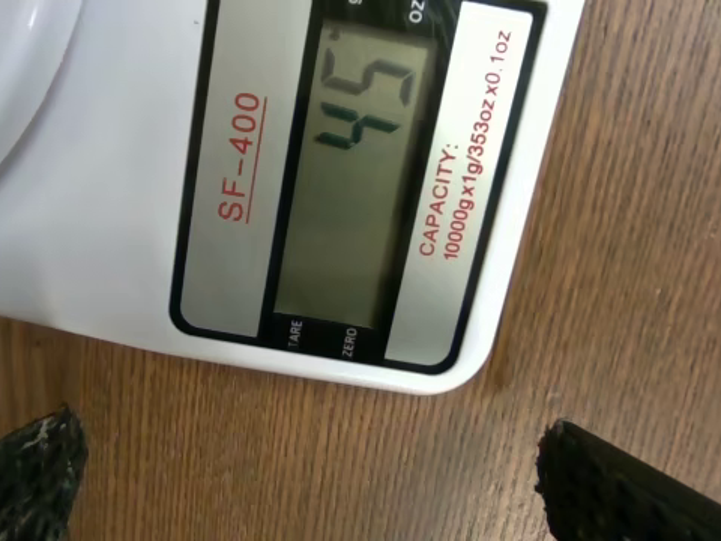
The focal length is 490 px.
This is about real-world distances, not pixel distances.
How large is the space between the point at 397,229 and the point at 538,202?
0.034 metres

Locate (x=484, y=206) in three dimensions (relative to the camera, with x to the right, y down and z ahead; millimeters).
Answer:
(22, -12, 90)

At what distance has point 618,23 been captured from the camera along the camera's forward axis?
0.098 meters

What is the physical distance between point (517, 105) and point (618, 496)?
65 millimetres

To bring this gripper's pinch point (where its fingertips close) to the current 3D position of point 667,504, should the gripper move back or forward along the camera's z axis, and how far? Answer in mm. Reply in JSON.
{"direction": "back", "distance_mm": 27}

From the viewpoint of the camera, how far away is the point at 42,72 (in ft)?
0.243

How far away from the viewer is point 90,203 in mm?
85

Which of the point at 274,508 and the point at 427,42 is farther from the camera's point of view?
the point at 274,508

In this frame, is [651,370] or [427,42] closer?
[427,42]

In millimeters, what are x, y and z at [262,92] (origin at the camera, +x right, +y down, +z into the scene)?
(-17, -31, 83)

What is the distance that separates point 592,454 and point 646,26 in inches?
3.16

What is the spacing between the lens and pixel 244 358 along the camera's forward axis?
9.3 cm

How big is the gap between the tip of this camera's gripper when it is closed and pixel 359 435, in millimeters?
25

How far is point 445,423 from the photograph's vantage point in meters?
0.116

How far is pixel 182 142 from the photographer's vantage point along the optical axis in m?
0.083

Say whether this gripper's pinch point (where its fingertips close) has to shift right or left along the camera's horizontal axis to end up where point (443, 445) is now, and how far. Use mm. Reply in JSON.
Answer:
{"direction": "right", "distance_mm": 28}

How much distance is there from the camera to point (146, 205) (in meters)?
0.085

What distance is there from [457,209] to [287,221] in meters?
0.031

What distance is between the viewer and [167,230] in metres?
0.086

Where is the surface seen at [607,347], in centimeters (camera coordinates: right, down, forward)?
(5.4, 1.7, 11.0)

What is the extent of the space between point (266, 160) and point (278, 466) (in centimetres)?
7.7

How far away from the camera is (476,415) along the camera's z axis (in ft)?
0.377

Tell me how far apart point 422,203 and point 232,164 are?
0.035 m

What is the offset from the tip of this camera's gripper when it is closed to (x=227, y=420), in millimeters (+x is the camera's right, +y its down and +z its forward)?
(-24, 3, 24)

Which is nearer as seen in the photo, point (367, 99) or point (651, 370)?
point (367, 99)
